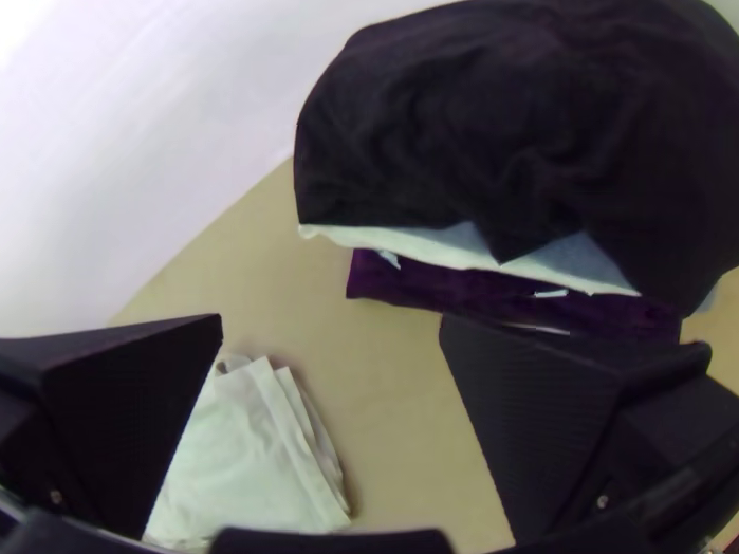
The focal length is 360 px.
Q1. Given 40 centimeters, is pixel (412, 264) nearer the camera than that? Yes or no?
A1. Yes

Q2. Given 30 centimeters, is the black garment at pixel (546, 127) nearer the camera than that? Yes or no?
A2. Yes

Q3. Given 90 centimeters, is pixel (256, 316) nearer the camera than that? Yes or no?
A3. Yes

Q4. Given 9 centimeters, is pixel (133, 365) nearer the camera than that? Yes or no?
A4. Yes

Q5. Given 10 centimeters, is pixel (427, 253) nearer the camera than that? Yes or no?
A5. No

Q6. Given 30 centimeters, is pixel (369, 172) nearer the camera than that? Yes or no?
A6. Yes

